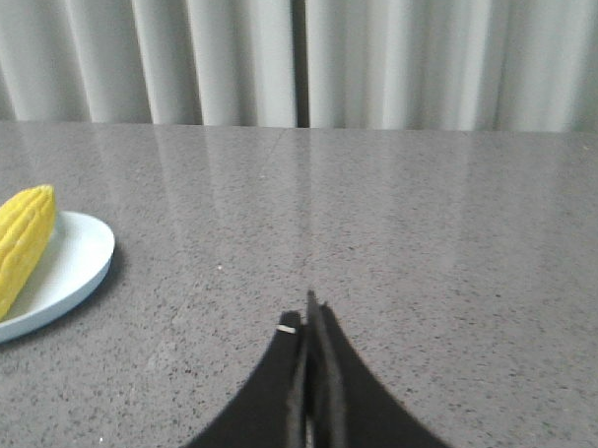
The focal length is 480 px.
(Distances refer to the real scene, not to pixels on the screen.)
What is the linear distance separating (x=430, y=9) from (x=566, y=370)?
0.540 m

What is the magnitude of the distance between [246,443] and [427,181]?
52.9 centimetres

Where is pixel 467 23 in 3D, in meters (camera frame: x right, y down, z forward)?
(0.232, -0.277, 0.667)

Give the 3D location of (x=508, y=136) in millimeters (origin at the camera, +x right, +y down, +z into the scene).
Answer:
(304, -127, 705)

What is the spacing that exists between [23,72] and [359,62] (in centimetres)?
54.4

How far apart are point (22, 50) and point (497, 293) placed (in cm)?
79.2

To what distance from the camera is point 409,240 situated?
0.446 metres

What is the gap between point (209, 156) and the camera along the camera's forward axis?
25.90 inches

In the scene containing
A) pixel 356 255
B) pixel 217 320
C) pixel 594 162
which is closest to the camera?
pixel 217 320

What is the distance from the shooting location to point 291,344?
95mm

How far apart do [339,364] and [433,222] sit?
1.344ft

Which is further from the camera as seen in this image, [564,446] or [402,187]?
[402,187]

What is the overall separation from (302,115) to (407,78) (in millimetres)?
171

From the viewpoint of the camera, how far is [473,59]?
0.682 m

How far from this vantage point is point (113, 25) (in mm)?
746

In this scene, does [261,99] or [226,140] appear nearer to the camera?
[226,140]

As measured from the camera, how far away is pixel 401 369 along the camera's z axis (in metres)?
0.306

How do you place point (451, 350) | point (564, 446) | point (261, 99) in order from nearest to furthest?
point (564, 446), point (451, 350), point (261, 99)

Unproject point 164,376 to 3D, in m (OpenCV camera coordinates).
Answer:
(-0.084, 0.095, 0.305)

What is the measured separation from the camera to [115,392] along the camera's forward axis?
0.966 feet

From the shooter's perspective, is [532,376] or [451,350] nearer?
[532,376]

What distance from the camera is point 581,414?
274 millimetres

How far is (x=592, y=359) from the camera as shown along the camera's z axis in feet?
1.017
